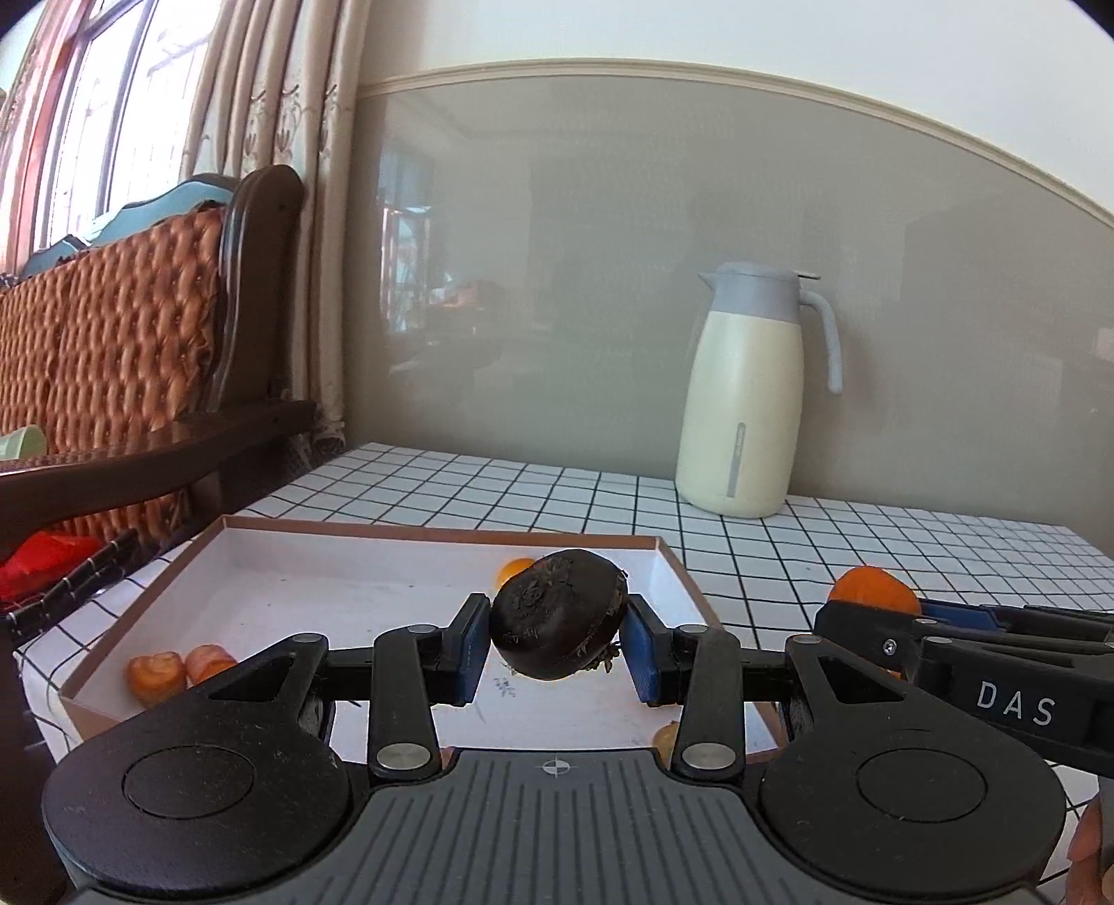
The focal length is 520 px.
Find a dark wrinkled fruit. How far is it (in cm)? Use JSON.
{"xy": [558, 614], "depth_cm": 12.6}
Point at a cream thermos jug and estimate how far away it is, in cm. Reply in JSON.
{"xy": [740, 425], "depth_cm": 50.9}
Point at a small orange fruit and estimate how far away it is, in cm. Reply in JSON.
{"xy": [868, 585], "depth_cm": 16.3}
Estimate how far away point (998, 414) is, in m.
0.559
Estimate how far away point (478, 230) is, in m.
0.634
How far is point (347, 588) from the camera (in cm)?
34.5
